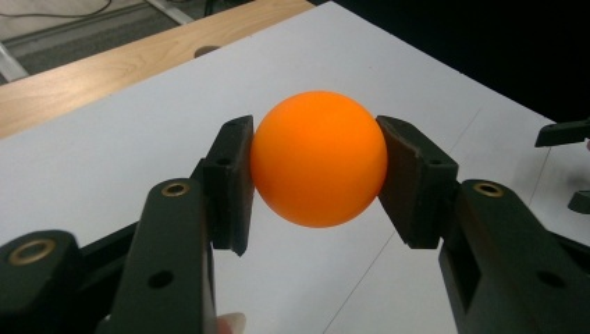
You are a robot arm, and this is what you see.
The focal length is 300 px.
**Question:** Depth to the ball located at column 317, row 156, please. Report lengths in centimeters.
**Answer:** 9.0 cm

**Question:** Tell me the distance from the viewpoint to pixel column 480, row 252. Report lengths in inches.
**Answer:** 2.5 in

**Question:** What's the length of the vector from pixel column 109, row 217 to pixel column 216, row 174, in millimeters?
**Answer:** 198 mm

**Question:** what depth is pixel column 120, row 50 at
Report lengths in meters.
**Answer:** 0.391 m

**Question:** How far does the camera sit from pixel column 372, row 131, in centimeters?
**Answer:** 9.6 cm

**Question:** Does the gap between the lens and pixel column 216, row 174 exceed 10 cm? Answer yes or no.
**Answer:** No

